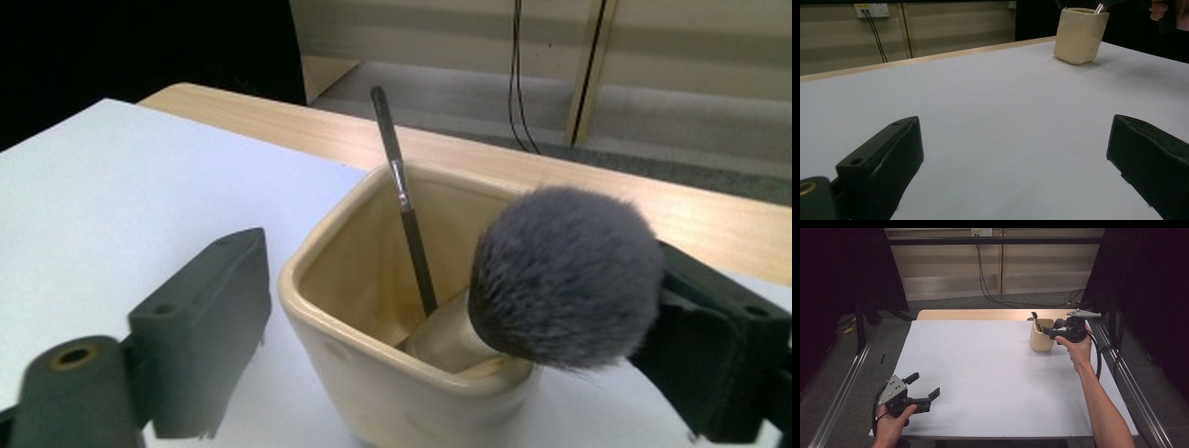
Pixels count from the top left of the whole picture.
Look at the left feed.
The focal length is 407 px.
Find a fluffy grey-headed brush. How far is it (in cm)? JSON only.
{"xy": [565, 275], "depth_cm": 6.9}
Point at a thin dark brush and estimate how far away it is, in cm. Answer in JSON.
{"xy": [402, 200], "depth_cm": 16.1}
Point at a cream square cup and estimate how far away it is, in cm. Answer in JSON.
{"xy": [374, 383], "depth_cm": 12.0}
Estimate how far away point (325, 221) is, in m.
0.147
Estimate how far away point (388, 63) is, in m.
1.538
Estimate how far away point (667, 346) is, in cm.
7.1
